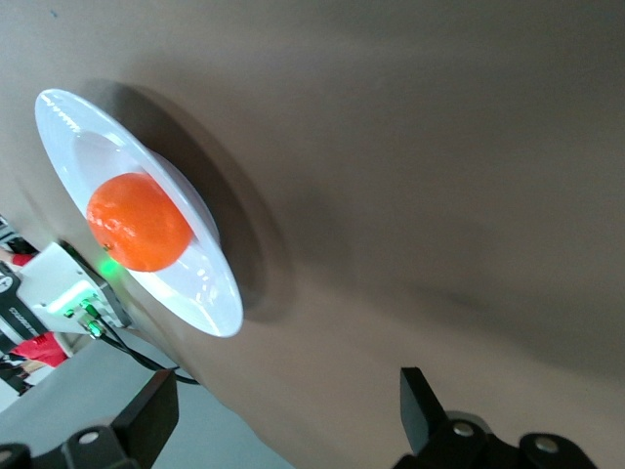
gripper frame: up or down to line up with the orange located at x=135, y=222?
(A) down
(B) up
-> (B)
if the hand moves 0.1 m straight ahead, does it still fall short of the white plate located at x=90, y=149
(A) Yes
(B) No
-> (A)
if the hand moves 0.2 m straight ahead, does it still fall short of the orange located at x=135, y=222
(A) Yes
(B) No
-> (B)
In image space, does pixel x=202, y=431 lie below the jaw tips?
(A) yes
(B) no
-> (A)
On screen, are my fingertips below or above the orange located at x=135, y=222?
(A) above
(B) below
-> (B)
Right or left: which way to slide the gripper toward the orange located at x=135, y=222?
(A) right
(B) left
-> (B)
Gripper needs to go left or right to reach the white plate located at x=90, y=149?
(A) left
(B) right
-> (A)
